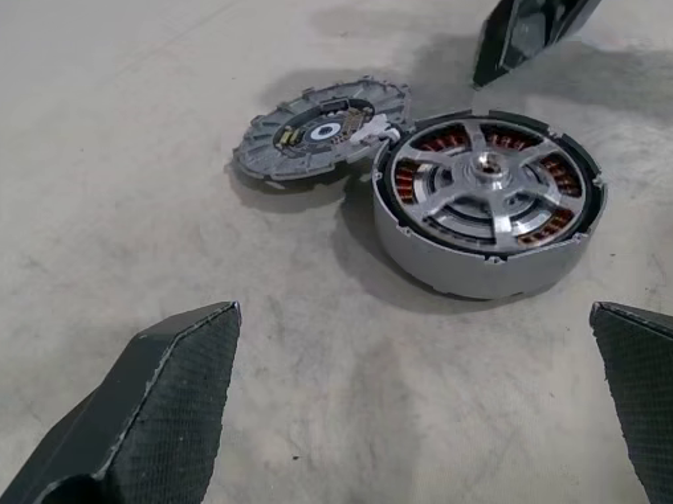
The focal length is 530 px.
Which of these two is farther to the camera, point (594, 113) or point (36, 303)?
point (594, 113)

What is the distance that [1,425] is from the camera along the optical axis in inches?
7.03

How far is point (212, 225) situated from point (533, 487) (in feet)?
0.538

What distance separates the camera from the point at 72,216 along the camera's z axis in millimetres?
246

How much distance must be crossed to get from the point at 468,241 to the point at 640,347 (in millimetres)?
105

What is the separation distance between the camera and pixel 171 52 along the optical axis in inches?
13.65

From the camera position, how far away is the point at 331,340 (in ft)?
0.616

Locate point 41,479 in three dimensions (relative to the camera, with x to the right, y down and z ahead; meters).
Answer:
(-0.032, 0.025, 0.057)

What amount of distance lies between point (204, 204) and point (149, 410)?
0.610ft

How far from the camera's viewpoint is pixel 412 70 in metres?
0.307

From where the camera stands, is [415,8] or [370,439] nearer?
[370,439]

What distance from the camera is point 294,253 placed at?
0.219 metres

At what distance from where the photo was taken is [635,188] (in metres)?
0.225

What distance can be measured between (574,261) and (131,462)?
17.2 centimetres

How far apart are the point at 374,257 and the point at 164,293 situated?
3.33 inches

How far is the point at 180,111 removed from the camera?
0.976 feet

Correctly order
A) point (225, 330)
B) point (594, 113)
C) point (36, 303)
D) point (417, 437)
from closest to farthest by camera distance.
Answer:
point (225, 330) < point (417, 437) < point (36, 303) < point (594, 113)

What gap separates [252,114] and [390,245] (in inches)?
5.18

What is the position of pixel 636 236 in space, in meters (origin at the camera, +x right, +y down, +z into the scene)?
(0.123, -0.007, 0.206)

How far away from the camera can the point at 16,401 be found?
0.604 feet

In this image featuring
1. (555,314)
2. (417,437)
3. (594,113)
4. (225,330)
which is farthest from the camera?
(594,113)

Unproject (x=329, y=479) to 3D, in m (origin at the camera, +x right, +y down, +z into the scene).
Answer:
(-0.002, 0.069, 0.154)

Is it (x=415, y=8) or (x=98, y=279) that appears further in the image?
(x=415, y=8)
